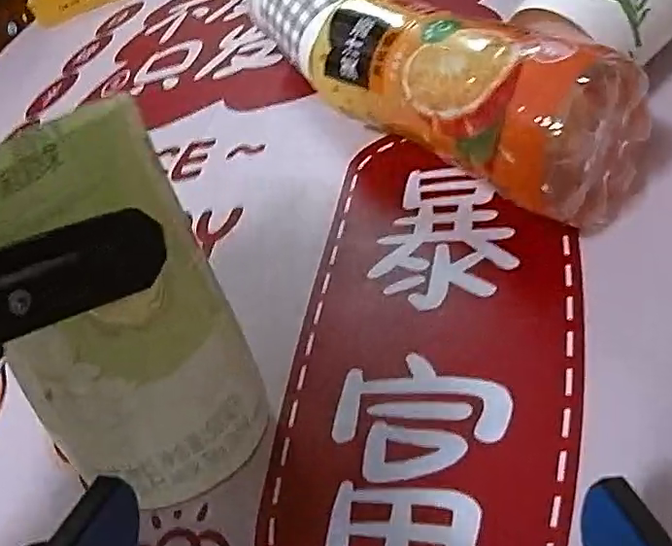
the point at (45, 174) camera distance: 11.9 cm.
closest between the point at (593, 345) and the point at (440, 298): The point at (593, 345).
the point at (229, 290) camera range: 23.9 cm.
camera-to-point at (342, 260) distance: 22.9 cm.
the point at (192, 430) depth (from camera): 15.3 cm.
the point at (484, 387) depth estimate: 17.5 cm.
